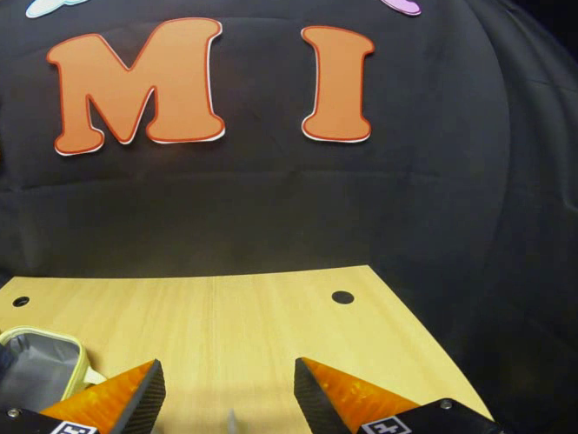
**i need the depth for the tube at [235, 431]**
28.4 centimeters.

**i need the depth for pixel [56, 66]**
34.0 centimeters.

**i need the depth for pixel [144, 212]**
56.7 centimeters.

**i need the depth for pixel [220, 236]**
64.7 centimeters.

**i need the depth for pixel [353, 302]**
63.5 centimeters.

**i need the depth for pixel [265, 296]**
63.8 centimeters.

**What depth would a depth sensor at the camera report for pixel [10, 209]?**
44.6 centimeters.

